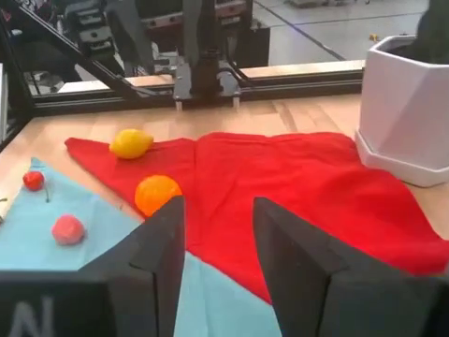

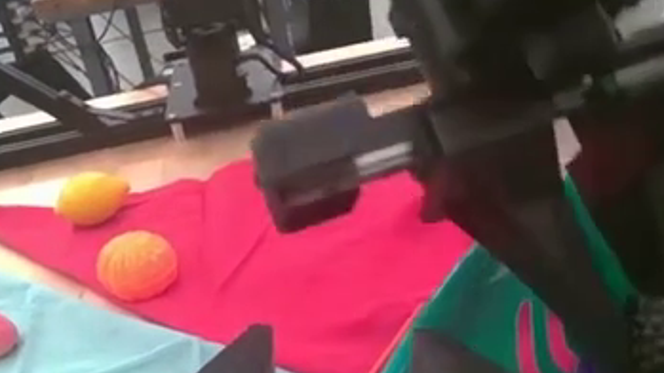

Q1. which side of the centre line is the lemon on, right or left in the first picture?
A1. left

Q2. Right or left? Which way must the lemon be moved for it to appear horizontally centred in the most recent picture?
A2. right

